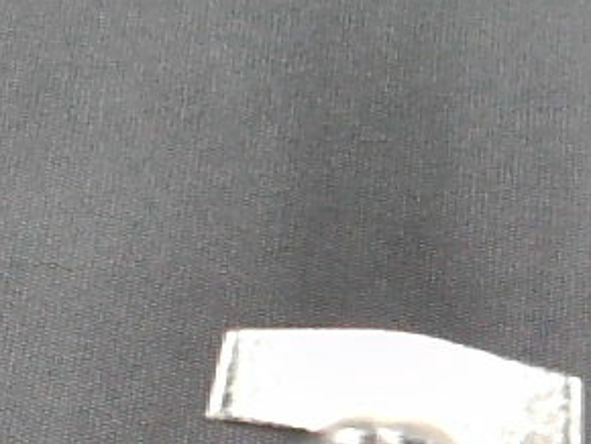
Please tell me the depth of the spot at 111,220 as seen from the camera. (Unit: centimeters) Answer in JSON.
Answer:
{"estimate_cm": 35.7}
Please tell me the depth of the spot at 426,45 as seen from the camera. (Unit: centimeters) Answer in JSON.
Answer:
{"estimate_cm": 37.9}
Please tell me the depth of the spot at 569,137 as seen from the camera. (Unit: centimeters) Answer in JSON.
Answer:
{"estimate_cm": 36.8}
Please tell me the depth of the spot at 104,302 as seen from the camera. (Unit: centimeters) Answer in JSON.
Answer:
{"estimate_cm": 34.8}
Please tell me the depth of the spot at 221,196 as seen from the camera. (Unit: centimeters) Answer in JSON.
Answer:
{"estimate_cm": 36.0}
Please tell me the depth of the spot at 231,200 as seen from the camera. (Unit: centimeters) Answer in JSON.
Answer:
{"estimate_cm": 36.0}
